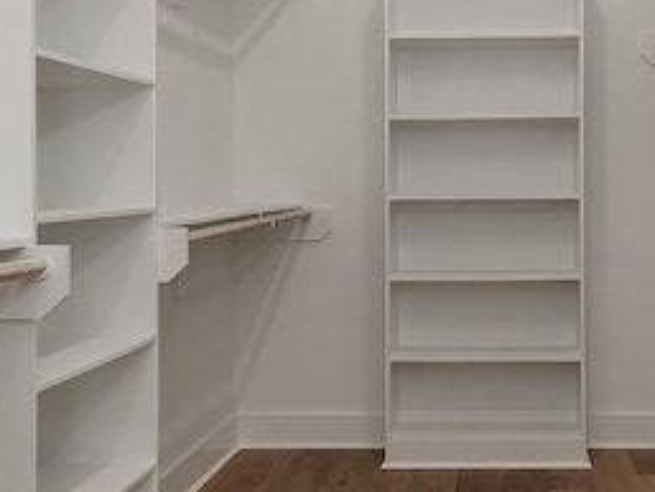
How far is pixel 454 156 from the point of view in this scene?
401 cm

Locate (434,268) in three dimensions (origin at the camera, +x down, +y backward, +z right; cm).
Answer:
(9, -403, 42)

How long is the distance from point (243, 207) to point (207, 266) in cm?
25

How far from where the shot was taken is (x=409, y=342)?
4052 millimetres

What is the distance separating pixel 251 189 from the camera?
4.20 metres

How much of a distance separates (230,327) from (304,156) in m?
0.73

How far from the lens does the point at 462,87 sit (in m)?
3.99

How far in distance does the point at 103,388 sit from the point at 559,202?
2078 mm

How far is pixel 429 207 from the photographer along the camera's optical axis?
13.3 feet

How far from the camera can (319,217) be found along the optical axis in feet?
13.6

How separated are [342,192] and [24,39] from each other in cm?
236

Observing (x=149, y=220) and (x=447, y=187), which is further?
(x=447, y=187)

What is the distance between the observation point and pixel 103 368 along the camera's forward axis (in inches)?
96.7

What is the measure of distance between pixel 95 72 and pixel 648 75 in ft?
8.15

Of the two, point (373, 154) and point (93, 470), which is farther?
point (373, 154)

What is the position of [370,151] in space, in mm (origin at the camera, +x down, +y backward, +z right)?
(-377, -4124, 177)

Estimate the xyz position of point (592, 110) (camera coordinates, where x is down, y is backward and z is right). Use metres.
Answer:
(-0.53, -3.96, 1.04)

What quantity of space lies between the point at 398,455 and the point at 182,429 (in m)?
0.81

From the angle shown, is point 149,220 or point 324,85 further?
point 324,85

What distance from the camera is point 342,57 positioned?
4119 millimetres

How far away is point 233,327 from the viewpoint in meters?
4.16
